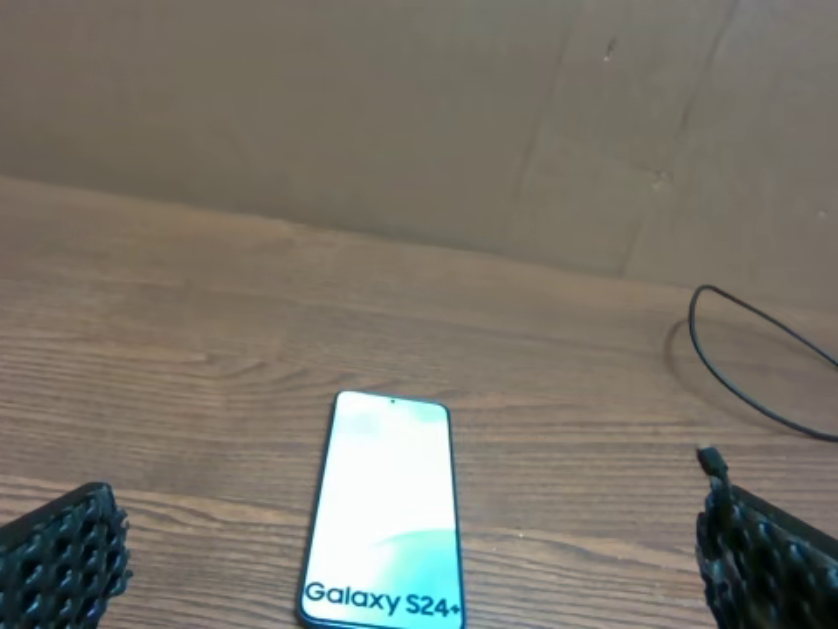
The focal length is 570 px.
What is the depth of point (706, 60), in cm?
53.8
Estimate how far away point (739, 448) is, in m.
0.41
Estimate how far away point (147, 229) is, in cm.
53.2
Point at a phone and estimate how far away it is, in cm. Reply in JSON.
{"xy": [381, 575], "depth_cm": 26.1}
